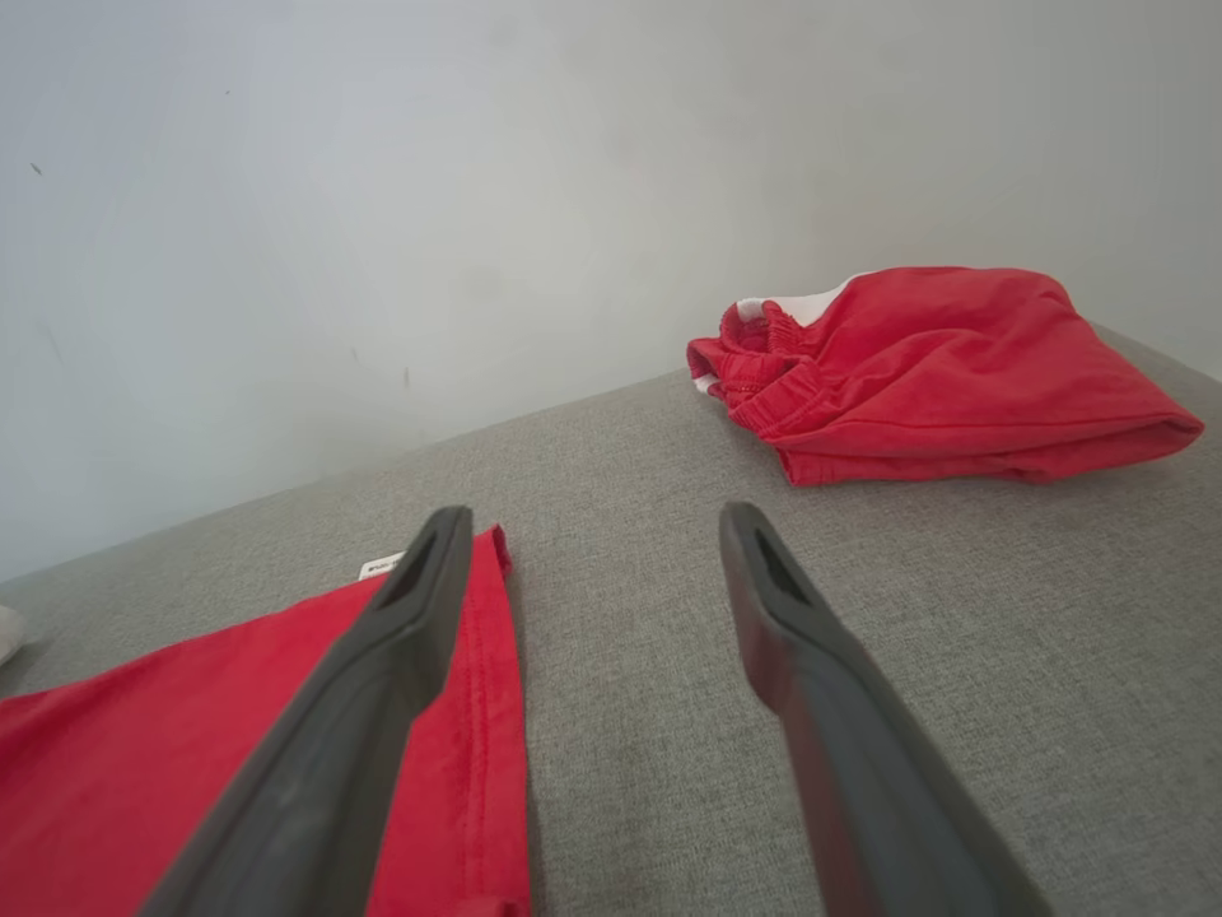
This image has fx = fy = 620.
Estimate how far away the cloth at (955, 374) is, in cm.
25.4
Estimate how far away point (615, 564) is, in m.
0.248
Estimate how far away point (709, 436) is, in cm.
31.1
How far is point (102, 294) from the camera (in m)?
0.472
